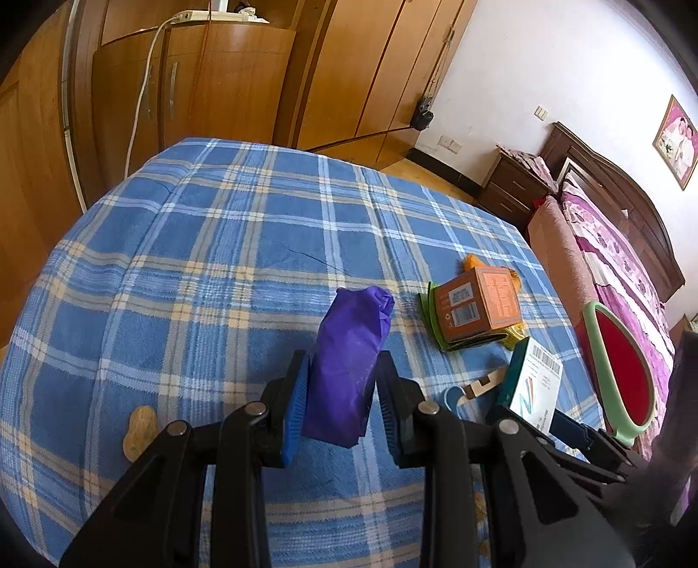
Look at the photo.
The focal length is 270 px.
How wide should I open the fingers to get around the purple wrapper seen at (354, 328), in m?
Close to 0.025 m.
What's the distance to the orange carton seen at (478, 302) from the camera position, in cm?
I'd estimate 15.7 cm.
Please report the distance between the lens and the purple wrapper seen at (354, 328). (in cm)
Depth: 11.8 cm.
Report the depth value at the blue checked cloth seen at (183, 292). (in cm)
Somewhere near 15.3 cm.
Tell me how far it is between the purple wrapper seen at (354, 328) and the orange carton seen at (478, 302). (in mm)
Estimated: 91 mm.
